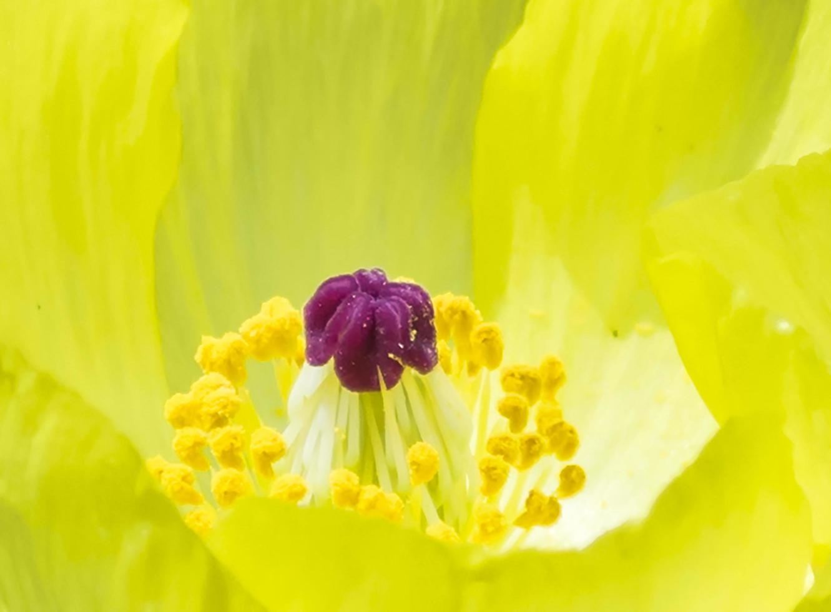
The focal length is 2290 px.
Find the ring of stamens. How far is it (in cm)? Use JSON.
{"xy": [379, 436], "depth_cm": 10.4}
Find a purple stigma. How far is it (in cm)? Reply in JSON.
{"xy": [369, 329], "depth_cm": 10.2}
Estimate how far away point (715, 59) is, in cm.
10.8
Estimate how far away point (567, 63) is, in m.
0.110
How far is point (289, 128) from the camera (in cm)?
11.3
